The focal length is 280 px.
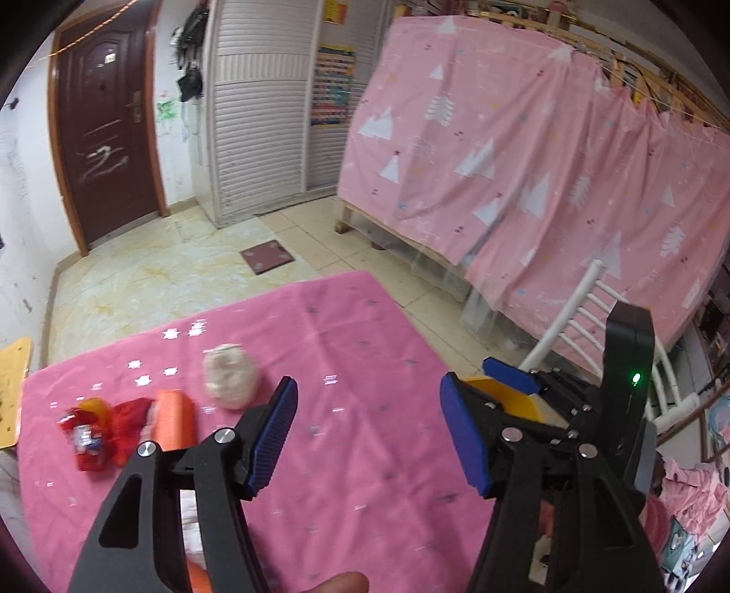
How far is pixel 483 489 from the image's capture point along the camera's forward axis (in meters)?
0.061

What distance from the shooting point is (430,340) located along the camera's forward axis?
52.15 inches

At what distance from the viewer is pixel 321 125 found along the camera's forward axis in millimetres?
1804

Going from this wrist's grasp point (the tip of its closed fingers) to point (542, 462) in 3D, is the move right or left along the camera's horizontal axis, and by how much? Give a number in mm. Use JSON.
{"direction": "right", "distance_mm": 49}

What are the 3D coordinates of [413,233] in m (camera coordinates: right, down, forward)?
(0.246, -0.408, 1.427)

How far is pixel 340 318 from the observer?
12.95 inches

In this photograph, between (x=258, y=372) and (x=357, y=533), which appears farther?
(x=258, y=372)

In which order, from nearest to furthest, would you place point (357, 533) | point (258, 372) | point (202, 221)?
point (357, 533) < point (258, 372) < point (202, 221)

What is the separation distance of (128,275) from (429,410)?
6.347 ft

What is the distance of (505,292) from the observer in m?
1.153

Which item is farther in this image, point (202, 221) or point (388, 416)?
point (202, 221)

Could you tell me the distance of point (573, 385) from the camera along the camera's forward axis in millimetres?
181

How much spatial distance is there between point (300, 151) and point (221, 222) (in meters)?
0.790

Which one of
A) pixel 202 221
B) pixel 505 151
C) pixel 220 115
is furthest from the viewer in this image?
pixel 202 221

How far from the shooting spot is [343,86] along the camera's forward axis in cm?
166.6

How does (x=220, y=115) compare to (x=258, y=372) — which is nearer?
(x=258, y=372)

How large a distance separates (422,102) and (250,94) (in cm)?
106.0

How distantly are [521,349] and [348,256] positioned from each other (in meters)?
1.138

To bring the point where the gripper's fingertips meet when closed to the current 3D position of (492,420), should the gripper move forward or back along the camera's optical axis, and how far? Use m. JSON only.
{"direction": "back", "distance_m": 0.048}

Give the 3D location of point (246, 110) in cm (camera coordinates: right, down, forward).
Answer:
(-76.0, -126.2, 130.9)

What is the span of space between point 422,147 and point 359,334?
1.264 m

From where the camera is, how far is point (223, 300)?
1313 millimetres

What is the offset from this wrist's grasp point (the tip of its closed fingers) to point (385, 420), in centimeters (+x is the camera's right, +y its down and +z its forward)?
(1.8, 6.8, 11.9)

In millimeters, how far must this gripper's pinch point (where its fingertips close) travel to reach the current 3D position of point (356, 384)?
147

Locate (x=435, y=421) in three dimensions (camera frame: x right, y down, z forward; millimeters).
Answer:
(67, 108, 255)

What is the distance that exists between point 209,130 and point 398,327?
5.712 ft

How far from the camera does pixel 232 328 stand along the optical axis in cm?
29.4
